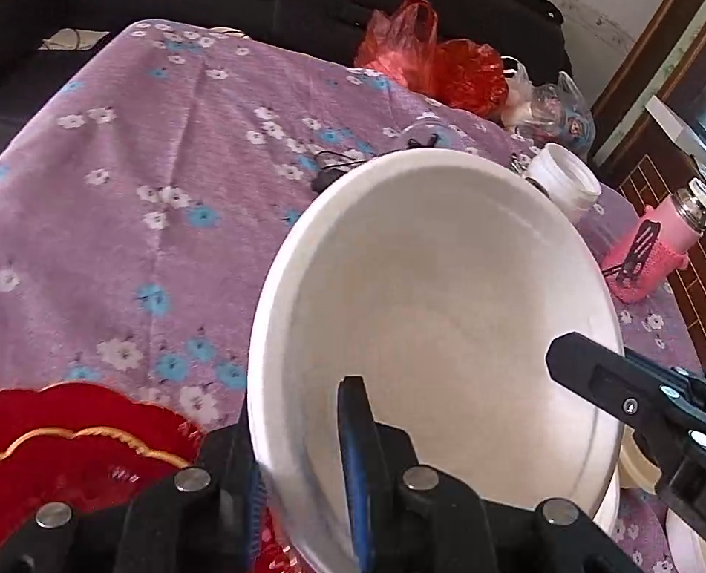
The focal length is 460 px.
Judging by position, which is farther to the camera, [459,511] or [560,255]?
[560,255]

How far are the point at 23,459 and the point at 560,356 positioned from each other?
25.1 centimetres

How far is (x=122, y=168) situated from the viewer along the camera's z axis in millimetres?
343

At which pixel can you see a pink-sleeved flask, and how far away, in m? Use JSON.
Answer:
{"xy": [671, 239], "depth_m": 0.456}

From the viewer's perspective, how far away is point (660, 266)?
0.480 m

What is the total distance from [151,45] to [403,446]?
559mm

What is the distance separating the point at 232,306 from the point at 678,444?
0.281 m

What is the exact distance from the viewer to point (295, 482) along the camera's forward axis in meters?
0.089

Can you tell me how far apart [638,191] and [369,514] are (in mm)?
1564

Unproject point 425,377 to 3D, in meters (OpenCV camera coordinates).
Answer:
(0.025, 0.031, 0.151)

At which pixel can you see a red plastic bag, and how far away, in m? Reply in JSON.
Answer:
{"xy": [426, 57], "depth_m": 1.015}

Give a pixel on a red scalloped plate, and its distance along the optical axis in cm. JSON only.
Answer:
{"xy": [10, 476], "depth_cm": 17.0}

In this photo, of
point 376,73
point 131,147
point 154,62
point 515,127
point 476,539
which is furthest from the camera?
point 515,127

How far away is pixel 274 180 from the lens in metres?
0.412

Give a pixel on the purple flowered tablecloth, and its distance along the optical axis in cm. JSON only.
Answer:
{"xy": [129, 231], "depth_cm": 31.3}

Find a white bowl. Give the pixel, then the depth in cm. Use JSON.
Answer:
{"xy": [445, 335], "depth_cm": 15.6}

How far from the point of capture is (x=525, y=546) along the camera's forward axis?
70 mm

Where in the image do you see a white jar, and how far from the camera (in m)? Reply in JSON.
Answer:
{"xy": [567, 179], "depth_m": 0.431}

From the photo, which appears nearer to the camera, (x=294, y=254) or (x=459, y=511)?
(x=459, y=511)

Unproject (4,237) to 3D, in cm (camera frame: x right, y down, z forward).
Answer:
(-24.6, -3.4, 25.3)

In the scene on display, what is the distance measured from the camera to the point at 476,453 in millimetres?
146

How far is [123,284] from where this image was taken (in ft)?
0.937

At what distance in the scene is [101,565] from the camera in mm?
61
